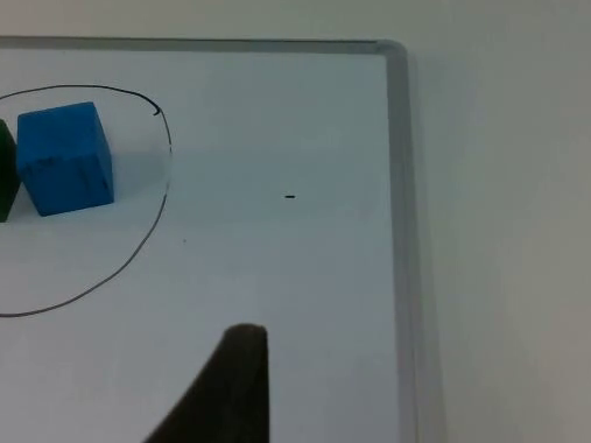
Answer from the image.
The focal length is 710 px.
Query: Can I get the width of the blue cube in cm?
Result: 6.0 centimeters
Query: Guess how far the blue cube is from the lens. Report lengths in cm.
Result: 44.2 centimeters
